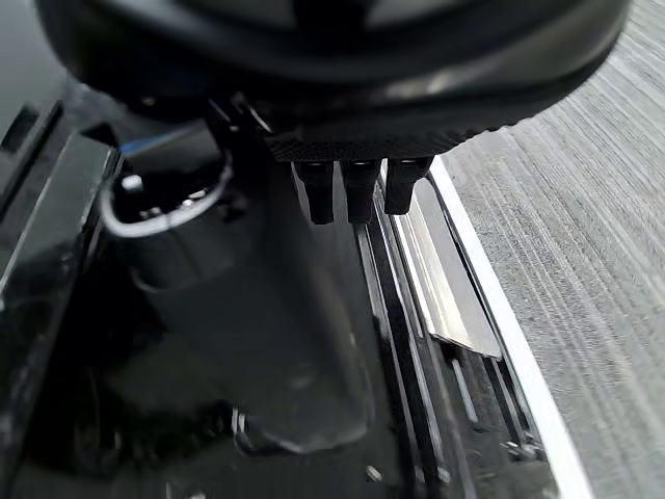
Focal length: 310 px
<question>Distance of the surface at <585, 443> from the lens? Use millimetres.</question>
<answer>About 202 millimetres.</answer>
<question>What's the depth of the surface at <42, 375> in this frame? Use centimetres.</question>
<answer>10.4 centimetres, roughly.</answer>
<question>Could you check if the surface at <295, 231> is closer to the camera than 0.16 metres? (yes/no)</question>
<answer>Yes</answer>
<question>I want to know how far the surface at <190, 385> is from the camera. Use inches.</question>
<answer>4.7 inches, roughly.</answer>
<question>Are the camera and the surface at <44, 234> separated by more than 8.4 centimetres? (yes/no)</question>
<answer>Yes</answer>
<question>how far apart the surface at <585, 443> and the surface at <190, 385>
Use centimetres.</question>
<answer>24.3 centimetres</answer>
